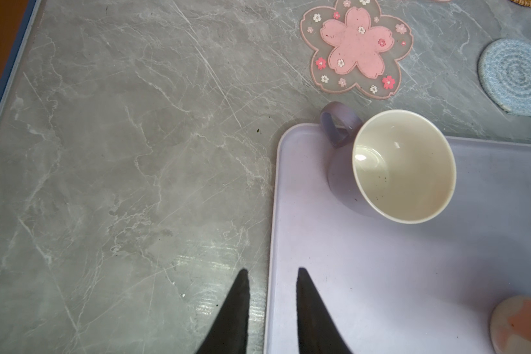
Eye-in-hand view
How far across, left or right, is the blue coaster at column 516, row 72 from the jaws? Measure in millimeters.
Right 331 millimeters.
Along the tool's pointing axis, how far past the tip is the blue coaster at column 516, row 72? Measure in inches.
About 9.6 inches.
